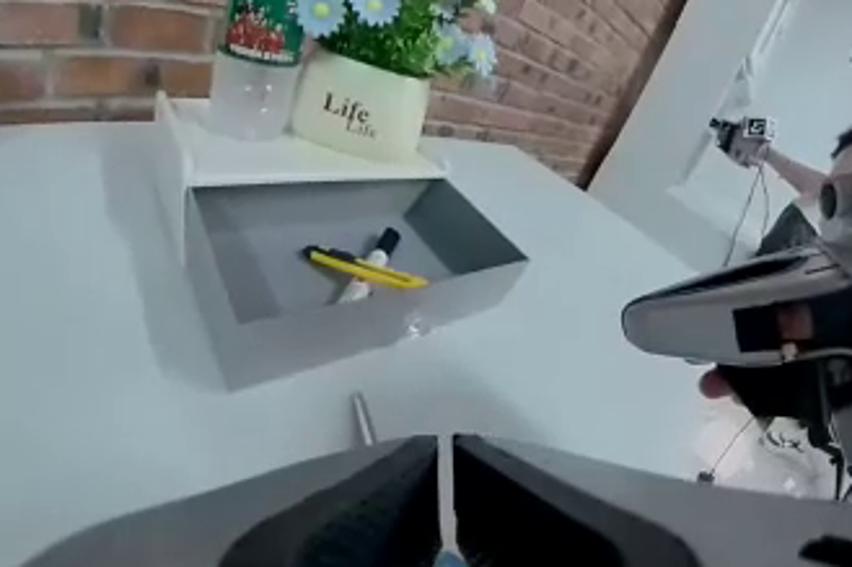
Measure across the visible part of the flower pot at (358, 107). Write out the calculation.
Physical size: about 7.3 cm
Opposite edges: (346, 152), (372, 68)
Size in pixels = sqrt((372 - 346)^2 + (152 - 68)^2) = 88 px
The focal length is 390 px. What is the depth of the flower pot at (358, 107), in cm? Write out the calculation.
Depth = focal length * physical size / size in pixels = 390 * 7.3 / 88 = 32.4 cm
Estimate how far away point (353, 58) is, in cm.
29.9
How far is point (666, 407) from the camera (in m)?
0.312
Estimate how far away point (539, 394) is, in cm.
27.9
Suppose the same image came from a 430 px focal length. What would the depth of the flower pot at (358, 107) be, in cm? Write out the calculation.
Depth = focal length * physical size / size in pixels = 430 * 7.3 / 88 = 35.7 cm
